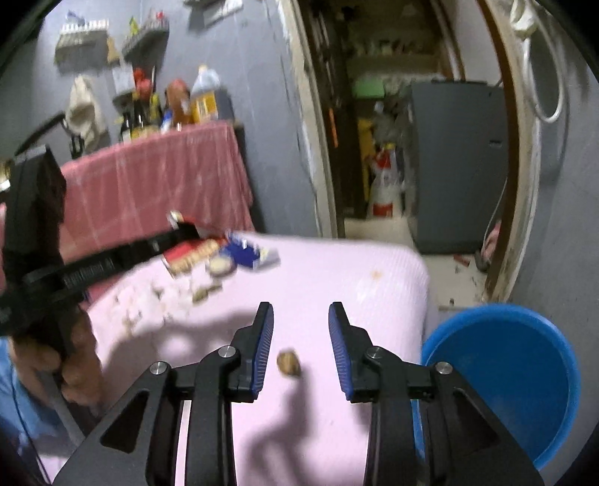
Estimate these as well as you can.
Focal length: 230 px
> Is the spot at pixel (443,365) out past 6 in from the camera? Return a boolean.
false
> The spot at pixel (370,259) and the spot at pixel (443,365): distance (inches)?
about 8.3 in
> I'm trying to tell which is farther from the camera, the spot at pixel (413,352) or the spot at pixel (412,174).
the spot at pixel (412,174)
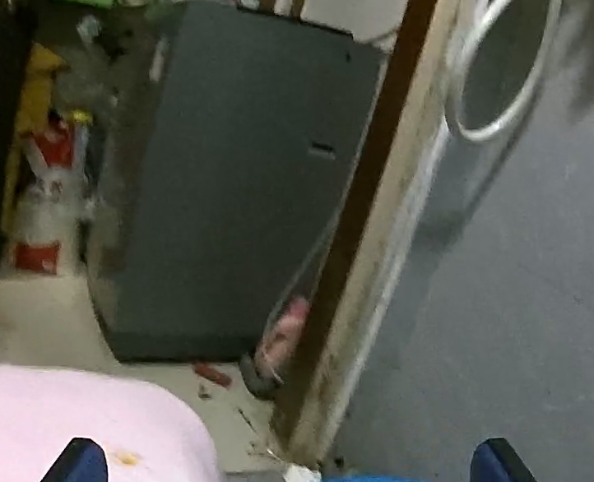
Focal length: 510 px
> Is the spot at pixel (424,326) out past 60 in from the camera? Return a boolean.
false
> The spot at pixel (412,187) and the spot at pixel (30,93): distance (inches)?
about 45.6 in
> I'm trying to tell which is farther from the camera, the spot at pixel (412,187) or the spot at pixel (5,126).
the spot at pixel (5,126)
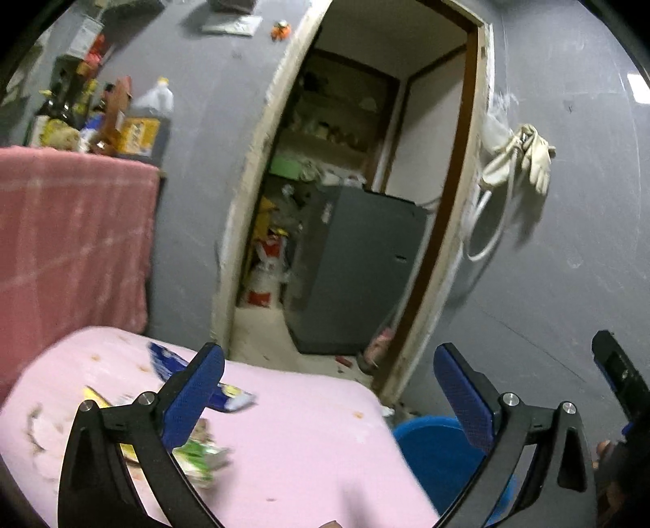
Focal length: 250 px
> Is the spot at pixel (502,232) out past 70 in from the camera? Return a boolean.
false
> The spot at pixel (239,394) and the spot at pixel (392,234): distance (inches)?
about 41.2 in
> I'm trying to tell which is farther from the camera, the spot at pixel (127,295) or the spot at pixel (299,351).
the spot at pixel (299,351)
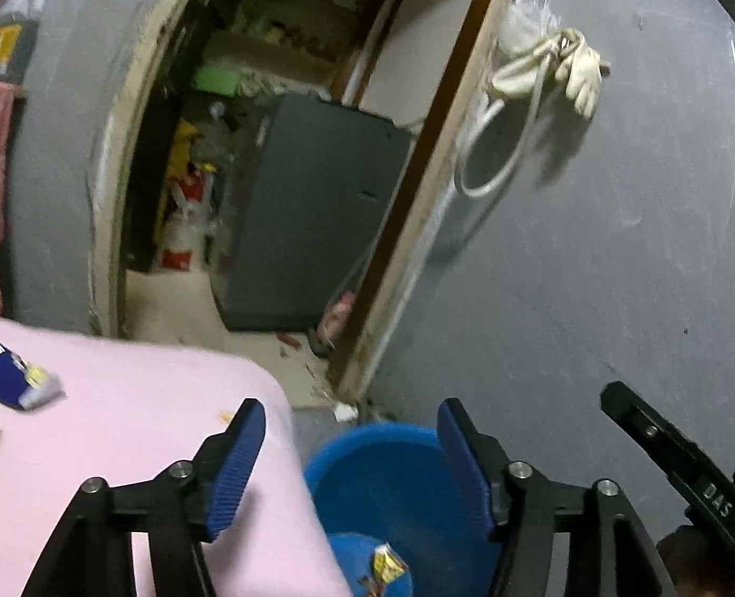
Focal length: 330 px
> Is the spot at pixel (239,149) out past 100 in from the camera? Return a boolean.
false
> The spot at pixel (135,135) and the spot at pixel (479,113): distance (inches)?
about 30.3 in
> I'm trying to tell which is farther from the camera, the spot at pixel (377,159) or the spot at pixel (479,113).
the spot at pixel (377,159)
